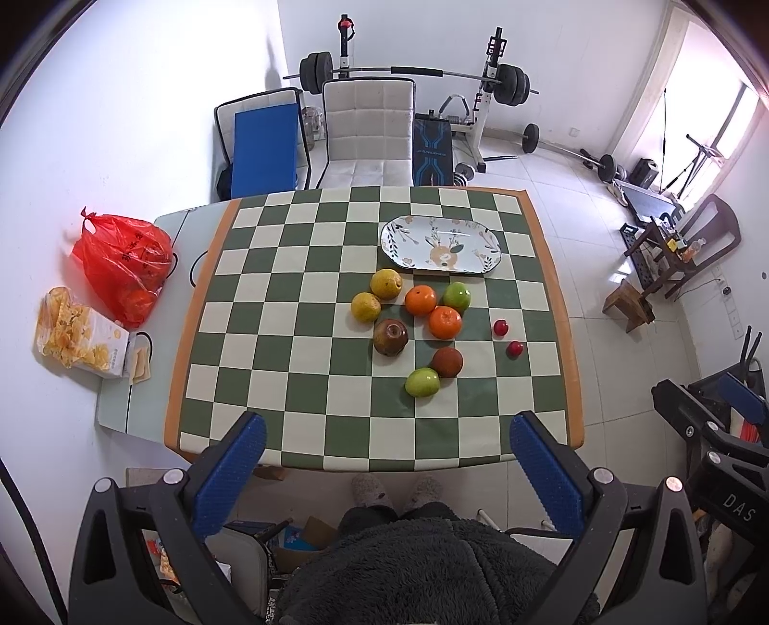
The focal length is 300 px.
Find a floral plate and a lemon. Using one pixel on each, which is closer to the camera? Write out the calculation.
Floral plate: at (439, 243), depth ≈ 63.9 cm
Lemon: at (385, 285), depth ≈ 54.3 cm
Compare the depths: 54.3 < 63.9
Closer to the camera: lemon
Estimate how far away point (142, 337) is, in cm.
54.1
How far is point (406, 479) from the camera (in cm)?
104.2
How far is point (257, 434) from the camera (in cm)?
10.4
